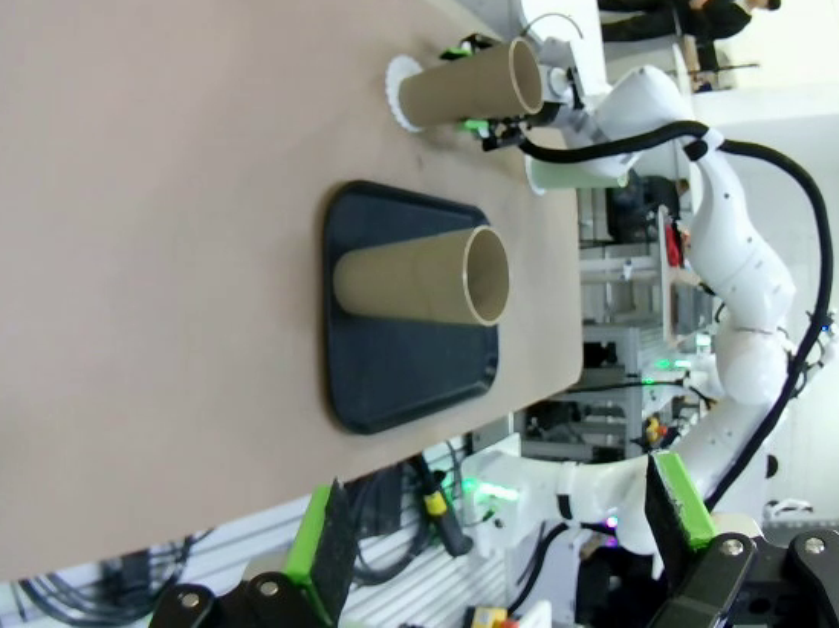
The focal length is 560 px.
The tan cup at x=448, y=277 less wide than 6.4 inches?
yes
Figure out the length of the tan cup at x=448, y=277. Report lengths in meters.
It's 0.169 meters long.
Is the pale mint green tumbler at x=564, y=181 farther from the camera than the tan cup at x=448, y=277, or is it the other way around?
the pale mint green tumbler
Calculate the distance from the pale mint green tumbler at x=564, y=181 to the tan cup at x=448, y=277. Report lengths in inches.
About 21.7 inches, straight-line.
